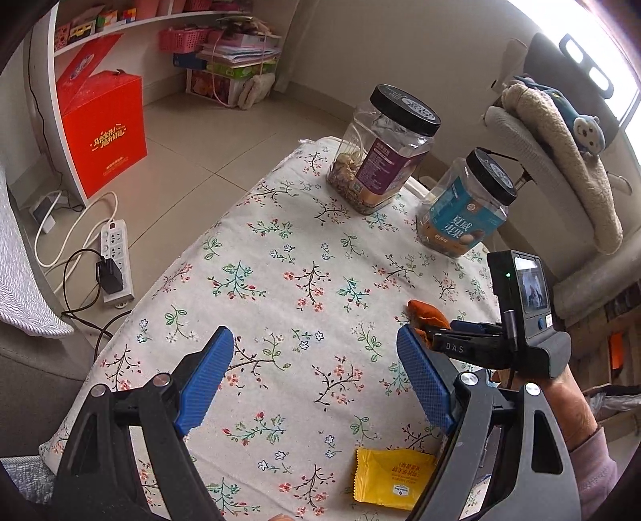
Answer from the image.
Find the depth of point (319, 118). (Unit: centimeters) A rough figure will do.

103cm.

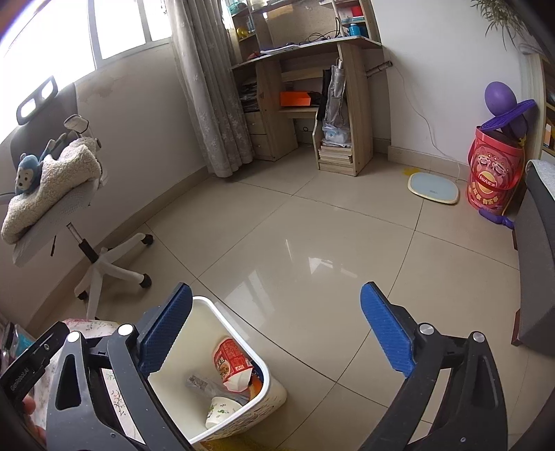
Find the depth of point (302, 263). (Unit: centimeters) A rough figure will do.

72cm.

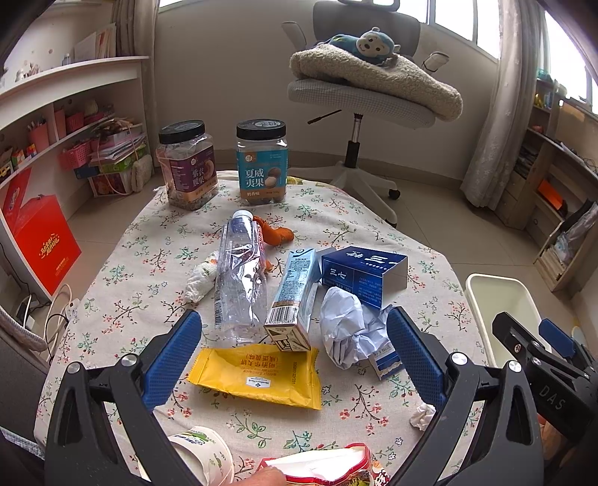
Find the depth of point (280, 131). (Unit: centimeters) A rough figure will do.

37cm.

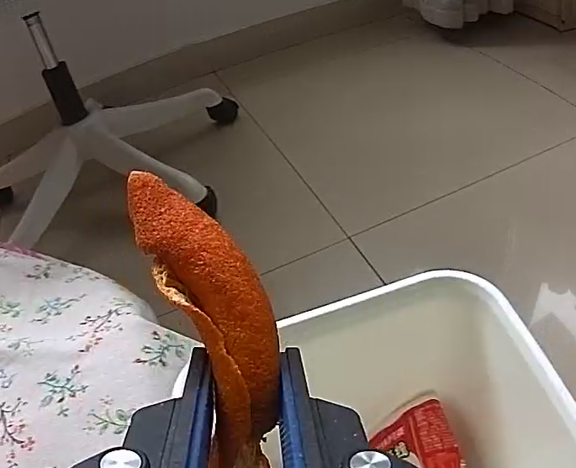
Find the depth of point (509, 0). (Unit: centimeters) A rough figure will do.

120cm.

